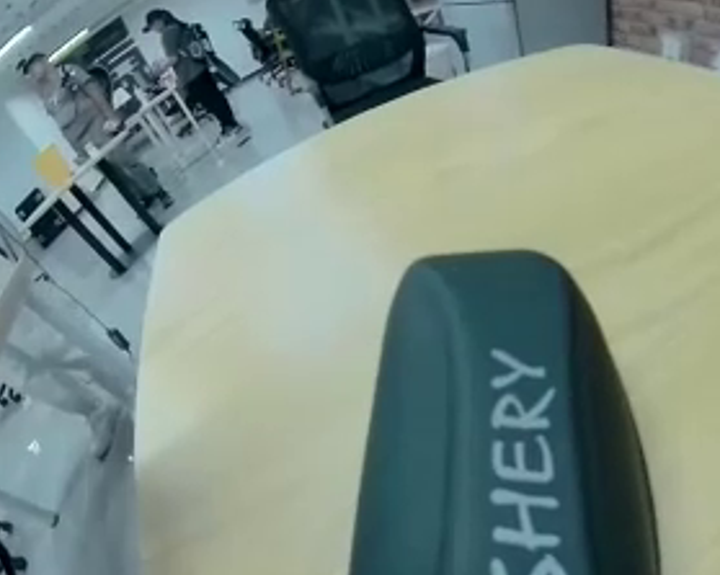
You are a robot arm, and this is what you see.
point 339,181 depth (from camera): 33 centimeters
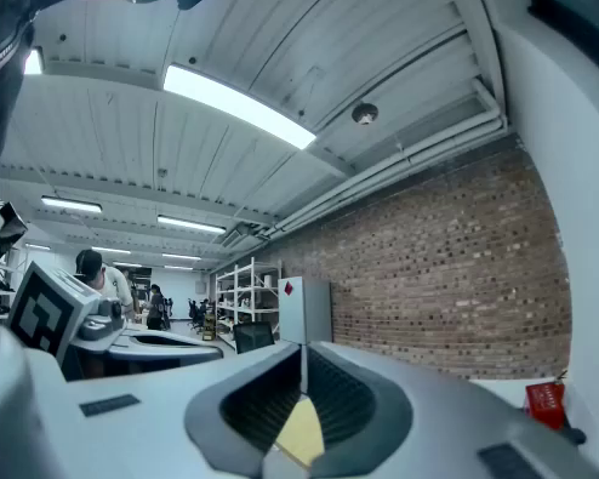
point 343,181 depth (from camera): 246 centimeters
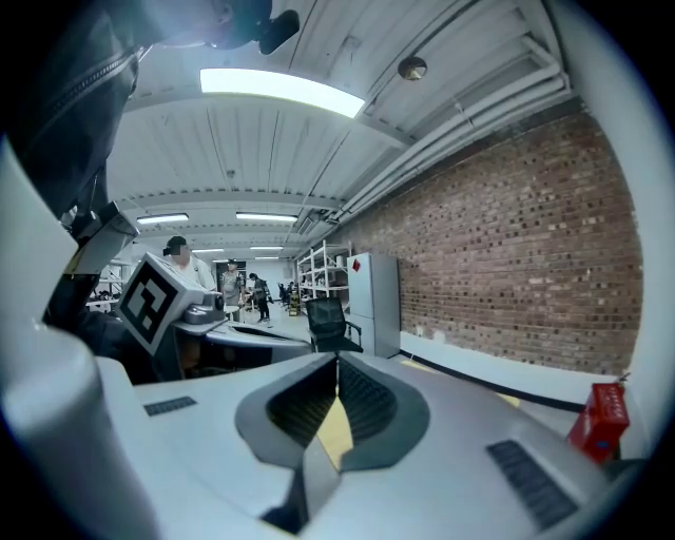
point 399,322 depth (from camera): 214 centimeters
